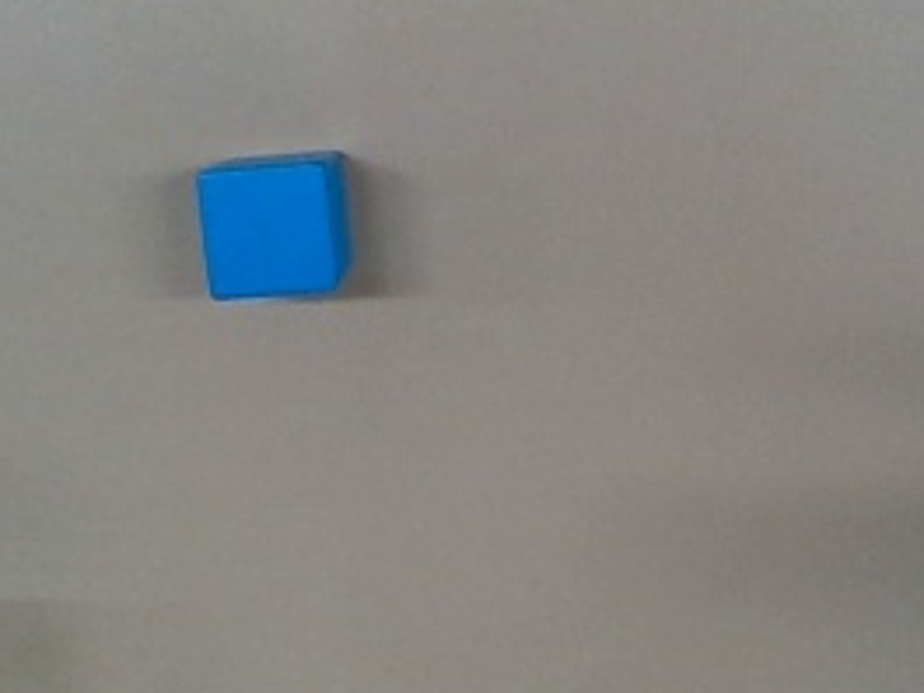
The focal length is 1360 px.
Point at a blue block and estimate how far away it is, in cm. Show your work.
Position in the image: (274, 211)
Edge pixels: (203, 230), (346, 222)
Apparent span = sqrt((346 - 203)**2 + (230 - 222)**2) = 143 px
Actual span ~ 5.4 cm
Distance = focal length * actual span / apparent span = 1360 * 5.4 / 143 = 51.4 cm
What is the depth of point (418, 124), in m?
0.547
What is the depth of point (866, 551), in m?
0.579
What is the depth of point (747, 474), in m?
0.574
